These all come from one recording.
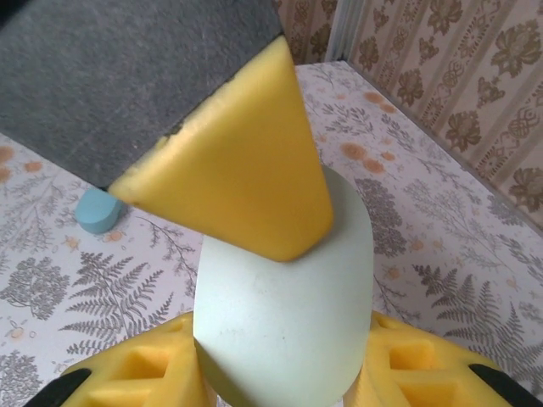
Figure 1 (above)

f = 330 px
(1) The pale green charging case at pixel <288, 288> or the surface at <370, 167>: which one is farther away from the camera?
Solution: surface at <370, 167>
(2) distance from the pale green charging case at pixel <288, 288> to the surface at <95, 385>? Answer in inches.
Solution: 1.6
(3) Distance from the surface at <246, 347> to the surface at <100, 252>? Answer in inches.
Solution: 13.2
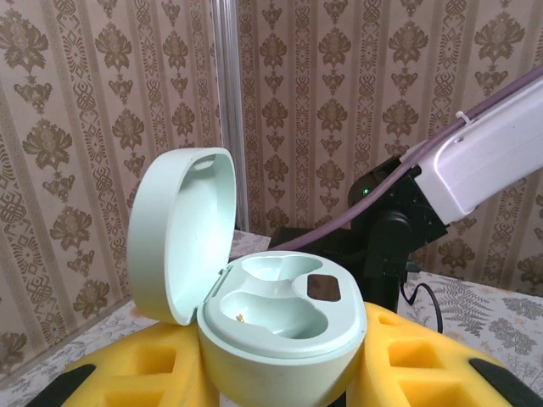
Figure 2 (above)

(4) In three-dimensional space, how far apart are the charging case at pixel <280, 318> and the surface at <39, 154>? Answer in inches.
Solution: 20.8
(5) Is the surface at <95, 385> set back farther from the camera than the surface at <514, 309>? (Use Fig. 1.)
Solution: no
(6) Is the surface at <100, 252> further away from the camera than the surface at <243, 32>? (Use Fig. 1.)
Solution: yes
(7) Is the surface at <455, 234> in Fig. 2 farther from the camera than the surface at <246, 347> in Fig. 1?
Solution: yes
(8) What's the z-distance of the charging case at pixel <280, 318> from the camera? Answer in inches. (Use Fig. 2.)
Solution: 3.1
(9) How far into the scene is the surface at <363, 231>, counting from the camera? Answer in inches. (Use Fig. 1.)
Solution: 3.1
